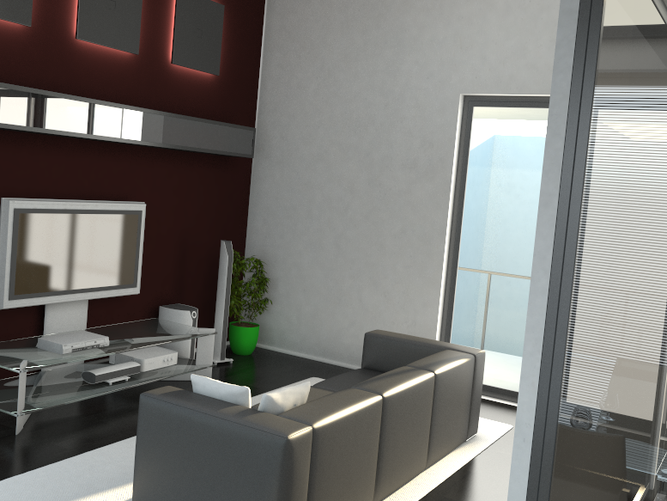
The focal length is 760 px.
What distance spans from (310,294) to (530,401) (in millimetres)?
5725

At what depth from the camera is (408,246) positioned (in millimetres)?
7232

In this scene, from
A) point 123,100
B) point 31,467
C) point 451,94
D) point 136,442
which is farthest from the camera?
point 451,94

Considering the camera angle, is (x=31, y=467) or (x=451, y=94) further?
(x=451, y=94)

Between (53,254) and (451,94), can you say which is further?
(451,94)

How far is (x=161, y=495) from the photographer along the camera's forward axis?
3751mm

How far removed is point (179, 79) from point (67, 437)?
347 cm

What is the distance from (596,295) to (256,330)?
5.85 m

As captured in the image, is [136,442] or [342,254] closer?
[136,442]

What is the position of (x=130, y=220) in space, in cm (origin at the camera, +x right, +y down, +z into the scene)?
(-171, -25, 635)

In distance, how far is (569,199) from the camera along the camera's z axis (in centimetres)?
204

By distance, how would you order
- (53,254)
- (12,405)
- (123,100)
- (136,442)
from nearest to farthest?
1. (136,442)
2. (12,405)
3. (53,254)
4. (123,100)

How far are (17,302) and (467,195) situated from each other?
3.96 metres

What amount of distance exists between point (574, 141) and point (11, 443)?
407 cm

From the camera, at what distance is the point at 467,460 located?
17.3 feet

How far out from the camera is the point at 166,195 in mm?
6993

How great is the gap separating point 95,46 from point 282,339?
350 cm

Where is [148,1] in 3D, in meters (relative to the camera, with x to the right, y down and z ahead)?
(-1.61, -2.16, 6.48)

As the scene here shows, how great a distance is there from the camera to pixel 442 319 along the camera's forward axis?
7.20 metres

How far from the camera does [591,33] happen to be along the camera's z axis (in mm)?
2001

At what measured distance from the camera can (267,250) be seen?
8.03 meters

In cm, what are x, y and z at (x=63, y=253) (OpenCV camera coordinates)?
(-208, 2, 577)

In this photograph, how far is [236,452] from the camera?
3.51 m
